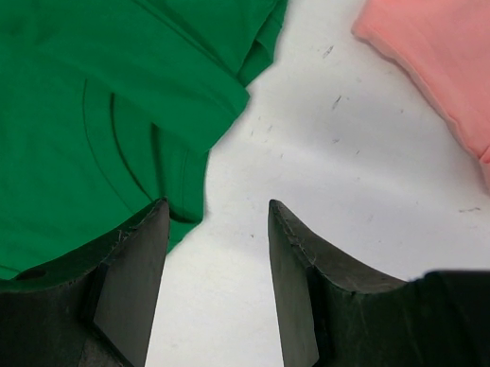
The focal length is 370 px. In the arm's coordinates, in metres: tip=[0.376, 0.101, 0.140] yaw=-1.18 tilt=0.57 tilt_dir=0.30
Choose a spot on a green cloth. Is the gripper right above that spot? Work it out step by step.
Green cloth: pixel (89, 63)
Going straight down, the gripper lands at: (216, 136)
Offset right in the picture ≈ -0.084 m
Offset up in the picture ≈ 0.051 m
Picture right, in the arm's axes = (cos(yaw), sin(yaw)) = (cos(-1.18), sin(-1.18)) = (0.381, -0.925)
Picture up, in the arm's axes = (-sin(yaw), cos(yaw)) = (0.925, 0.381)
Move = offset right × picture right + offset up × picture up = -0.084 × (0.381, -0.925) + 0.051 × (0.925, 0.381) = (0.015, 0.097) m
Target = tip + move = (0.376, 0.101) + (0.015, 0.097) = (0.391, 0.198) m
Distance to move = √(0.015² + 0.097²) = 0.098 m
Lined up (within 0.02 m)? 0.098 ≥ 0.02, so no
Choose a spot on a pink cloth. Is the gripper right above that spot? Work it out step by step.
Pink cloth: pixel (445, 11)
Going straight down, the gripper lands at: (216, 136)
Offset right in the picture ≈ 0.152 m
Offset up in the picture ≈ 0.083 m
Picture right, in the arm's axes = (cos(yaw), sin(yaw)) = (cos(-1.18), sin(-1.18)) = (0.381, -0.925)
Picture up, in the arm's axes = (-sin(yaw), cos(yaw)) = (0.925, 0.381)
Move = offset right × picture right + offset up × picture up = 0.152 × (0.381, -0.925) + 0.083 × (0.925, 0.381) = (0.135, -0.109) m
Target = tip + move = (0.376, 0.101) + (0.135, -0.109) = (0.511, -0.008) m
Distance to move = √(0.135² + (-0.109)²) = 0.174 m
Lined up (within 0.02 m)? 0.174 ≥ 0.02, so no
